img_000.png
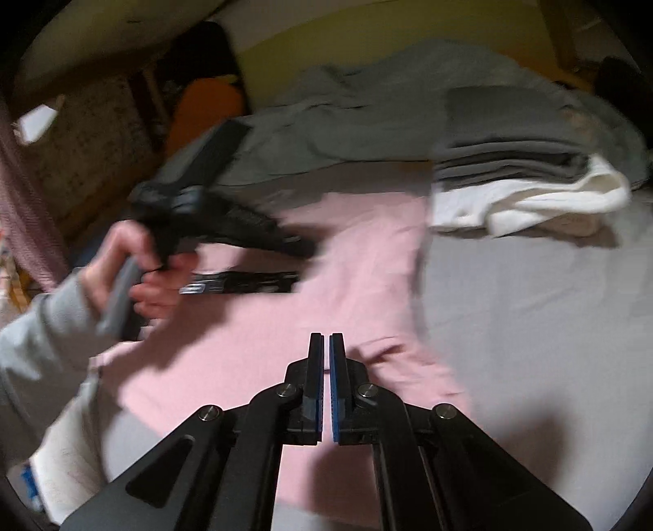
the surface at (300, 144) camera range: 555mm
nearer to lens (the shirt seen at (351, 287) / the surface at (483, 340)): the surface at (483, 340)
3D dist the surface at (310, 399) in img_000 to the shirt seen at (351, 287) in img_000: 129mm
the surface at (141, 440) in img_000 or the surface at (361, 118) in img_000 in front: the surface at (141, 440) in img_000
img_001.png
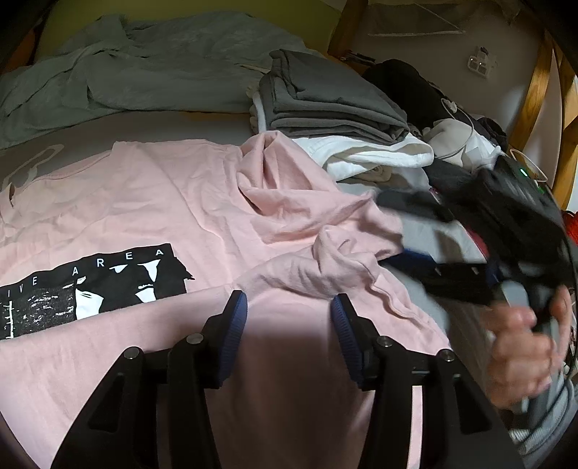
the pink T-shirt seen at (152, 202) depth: 140mm
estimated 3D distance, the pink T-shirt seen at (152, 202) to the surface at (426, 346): 210mm
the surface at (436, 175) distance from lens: 331mm
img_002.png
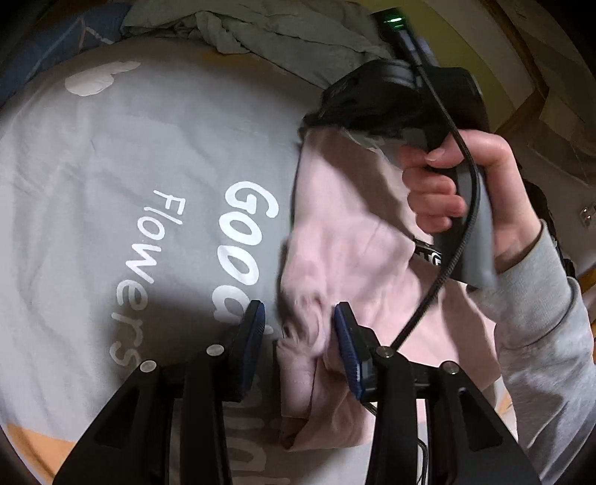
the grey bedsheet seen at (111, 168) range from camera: 106mm
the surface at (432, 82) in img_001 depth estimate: 579mm
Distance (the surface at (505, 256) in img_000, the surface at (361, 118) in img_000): 442mm
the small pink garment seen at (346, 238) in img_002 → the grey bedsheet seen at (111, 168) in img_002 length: 169mm
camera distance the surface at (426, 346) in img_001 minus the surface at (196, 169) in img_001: -72mm
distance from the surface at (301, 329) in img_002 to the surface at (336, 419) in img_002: 51mm
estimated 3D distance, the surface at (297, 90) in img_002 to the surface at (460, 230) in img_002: 346mm
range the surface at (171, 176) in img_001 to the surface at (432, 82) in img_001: 989mm
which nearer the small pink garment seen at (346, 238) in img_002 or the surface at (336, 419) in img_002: the surface at (336, 419) in img_002
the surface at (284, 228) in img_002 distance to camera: 149mm
